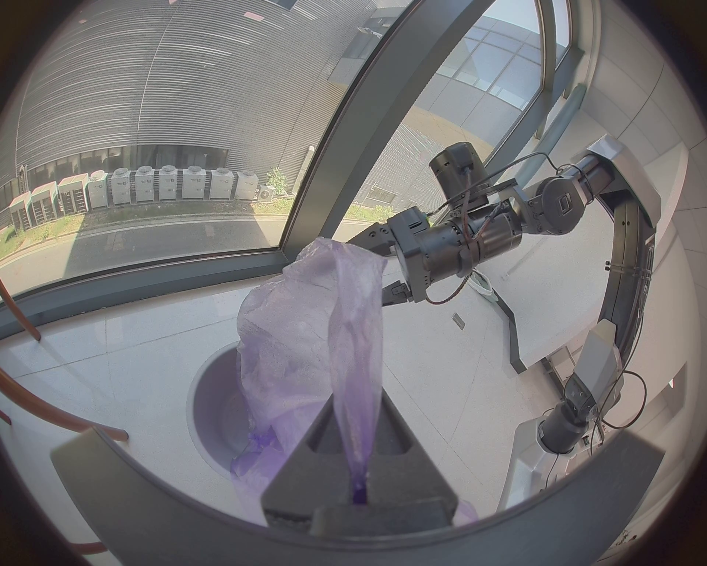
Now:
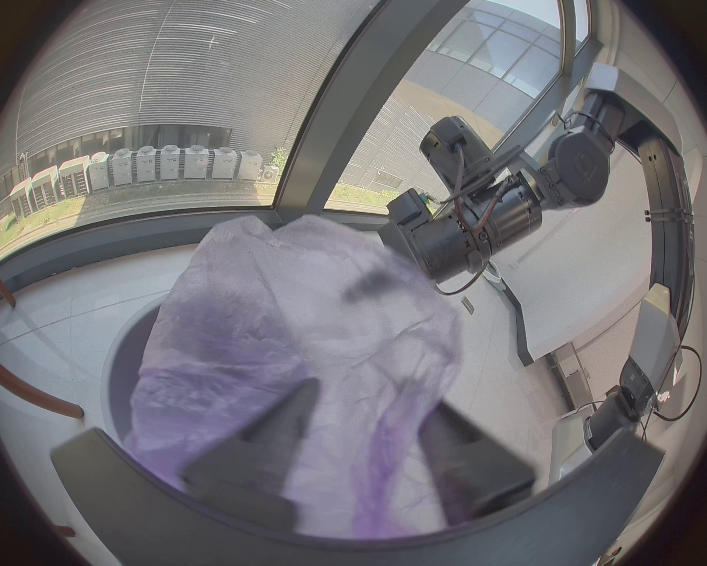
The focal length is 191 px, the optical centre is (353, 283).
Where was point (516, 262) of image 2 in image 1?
[506, 273]
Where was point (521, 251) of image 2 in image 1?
[511, 263]
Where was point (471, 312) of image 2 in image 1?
[461, 327]
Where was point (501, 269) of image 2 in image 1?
[493, 281]
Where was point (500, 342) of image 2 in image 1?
[492, 353]
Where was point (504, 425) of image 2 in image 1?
[496, 430]
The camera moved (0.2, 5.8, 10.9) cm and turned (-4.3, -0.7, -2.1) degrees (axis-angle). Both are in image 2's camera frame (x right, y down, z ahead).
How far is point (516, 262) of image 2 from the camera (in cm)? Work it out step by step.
Same point in image 1: (506, 273)
Lens distortion: too large to triangulate
Depth by eye ≈ 196.3 cm
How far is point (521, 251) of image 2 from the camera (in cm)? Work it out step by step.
Same point in image 1: (511, 263)
Lens distortion: too large to triangulate
Depth by eye ≈ 188.2 cm
